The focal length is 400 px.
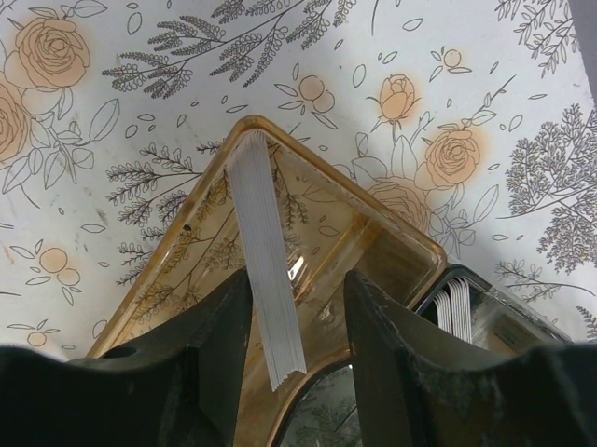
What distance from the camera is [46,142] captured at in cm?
16.7

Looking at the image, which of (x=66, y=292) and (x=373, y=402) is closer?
(x=373, y=402)

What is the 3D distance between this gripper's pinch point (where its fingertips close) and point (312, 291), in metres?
0.05

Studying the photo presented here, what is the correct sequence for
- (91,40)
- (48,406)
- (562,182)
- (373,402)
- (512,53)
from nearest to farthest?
(48,406) → (373,402) → (91,40) → (512,53) → (562,182)

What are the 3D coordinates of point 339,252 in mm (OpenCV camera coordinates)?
(20, 14, 195)

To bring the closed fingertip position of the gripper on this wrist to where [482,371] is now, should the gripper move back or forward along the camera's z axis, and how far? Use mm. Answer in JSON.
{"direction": "back", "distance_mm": 108}

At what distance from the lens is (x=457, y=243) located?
7.96 inches

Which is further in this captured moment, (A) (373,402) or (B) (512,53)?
(B) (512,53)

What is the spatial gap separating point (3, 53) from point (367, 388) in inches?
7.03

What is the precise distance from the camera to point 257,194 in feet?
0.49

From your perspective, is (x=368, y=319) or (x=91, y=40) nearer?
(x=368, y=319)

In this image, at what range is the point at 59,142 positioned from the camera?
16.7cm

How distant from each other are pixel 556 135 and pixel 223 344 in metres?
0.19

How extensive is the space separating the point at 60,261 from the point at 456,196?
0.19 meters

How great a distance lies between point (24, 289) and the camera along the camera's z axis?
183mm

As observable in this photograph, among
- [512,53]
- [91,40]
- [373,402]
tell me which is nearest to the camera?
[373,402]

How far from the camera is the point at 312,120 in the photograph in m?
0.18

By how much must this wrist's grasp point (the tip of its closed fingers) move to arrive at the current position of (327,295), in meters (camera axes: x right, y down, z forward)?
(0.015, 0.016, 0.052)

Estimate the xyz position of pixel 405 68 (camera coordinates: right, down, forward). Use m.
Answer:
(0.046, -0.068, 0.175)

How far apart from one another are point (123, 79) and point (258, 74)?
0.180 ft

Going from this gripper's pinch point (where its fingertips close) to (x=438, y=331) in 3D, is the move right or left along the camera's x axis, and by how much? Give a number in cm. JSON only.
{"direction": "right", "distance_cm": 3.1}

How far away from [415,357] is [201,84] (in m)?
0.14

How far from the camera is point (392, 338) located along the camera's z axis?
8.2 cm

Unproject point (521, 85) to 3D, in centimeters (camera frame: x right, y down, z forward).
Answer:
(10.2, -6.3, 18.3)

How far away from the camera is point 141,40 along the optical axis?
0.526ft

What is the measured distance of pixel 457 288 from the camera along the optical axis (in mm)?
146

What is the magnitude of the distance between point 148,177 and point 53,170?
0.128 feet
